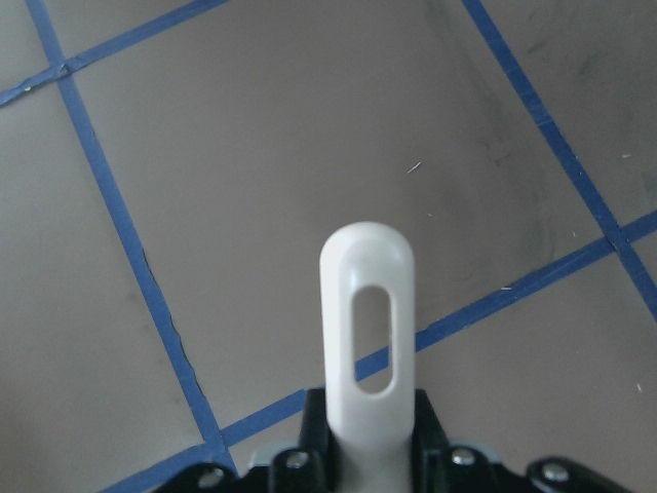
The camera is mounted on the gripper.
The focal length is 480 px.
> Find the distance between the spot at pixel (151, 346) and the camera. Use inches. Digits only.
10.3
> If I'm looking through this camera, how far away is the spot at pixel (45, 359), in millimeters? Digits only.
263
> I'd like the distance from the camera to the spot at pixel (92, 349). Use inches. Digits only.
10.3
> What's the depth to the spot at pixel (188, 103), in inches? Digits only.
11.1
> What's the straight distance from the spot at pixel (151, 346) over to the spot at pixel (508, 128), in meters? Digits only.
0.235
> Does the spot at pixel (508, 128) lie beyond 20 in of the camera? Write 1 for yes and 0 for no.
0
